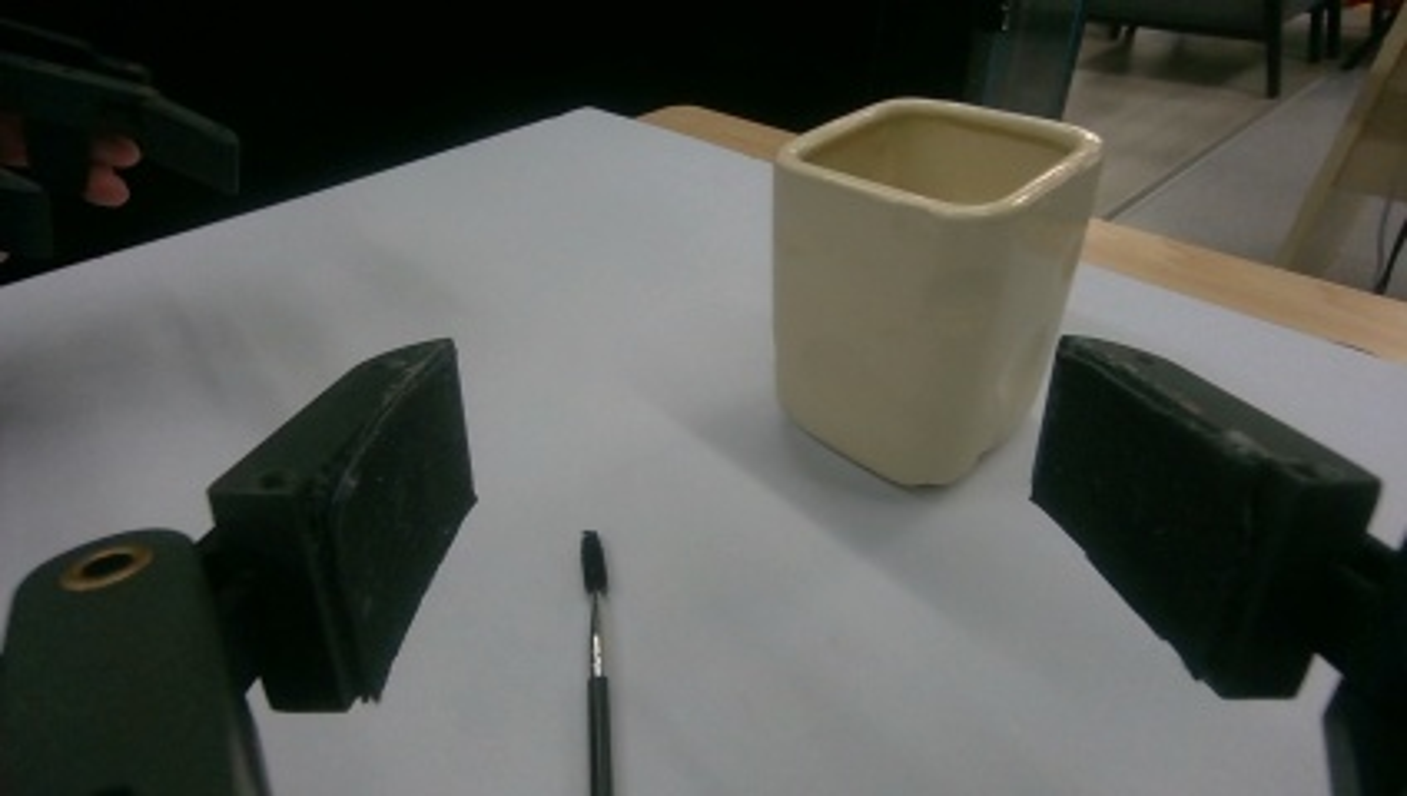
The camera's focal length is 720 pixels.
> Which way does the cup travel if it's shoved inward, toward the photo's middle, right or left?
A. right
B. left
B.
> Dragging the cup to the right in the image: away from the centre or toward the centre?
A. toward the centre
B. away from the centre
B.
